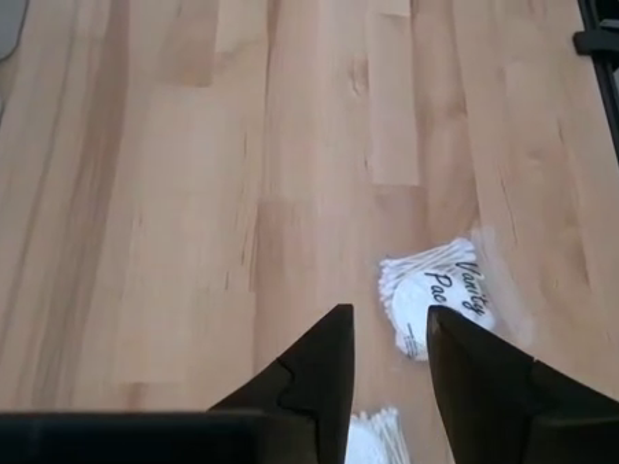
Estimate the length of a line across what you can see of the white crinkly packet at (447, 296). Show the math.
Real span ≈ 7.5 cm
Opposite edges: (388, 315), (482, 286)
Span in pixels = √((482 − 388)² + (315 − 286)²) = 98 px
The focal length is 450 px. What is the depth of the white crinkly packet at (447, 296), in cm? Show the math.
Distance from the camera = focal length × real span / span in pixels = 450 × 7.5 / 98 = 34.4 cm
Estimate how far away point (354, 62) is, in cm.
41.1
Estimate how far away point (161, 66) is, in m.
0.377
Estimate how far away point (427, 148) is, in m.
0.393
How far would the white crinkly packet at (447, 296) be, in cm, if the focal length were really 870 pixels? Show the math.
Distance from the camera = focal length × real span / span in pixels = 870 × 7.5 / 98 = 66.6 cm
